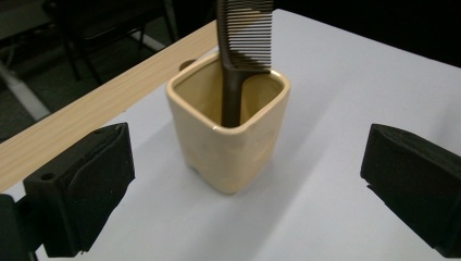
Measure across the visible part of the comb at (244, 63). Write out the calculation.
True span ≈ 4.2 cm
Edge pixels: (222, 63), (270, 63)
Span in pixels = 270 - 222 = 48 px
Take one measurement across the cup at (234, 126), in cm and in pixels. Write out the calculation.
True span ≈ 10.0 cm
Edge pixels: (170, 106), (275, 140)
Span in pixels = √((275 - 170)² + (140 - 106)²) = 110 px
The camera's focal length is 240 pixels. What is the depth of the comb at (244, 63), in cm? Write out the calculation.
Distance = focal length × true span / span in pixels = 240 × 4.2 / 48 = 21.0 cm
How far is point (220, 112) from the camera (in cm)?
26.3
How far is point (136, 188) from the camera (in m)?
0.249
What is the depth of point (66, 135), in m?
0.321
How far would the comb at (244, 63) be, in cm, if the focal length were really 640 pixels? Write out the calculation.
Distance = focal length × true span / span in pixels = 640 × 4.2 / 48 = 56.0 cm
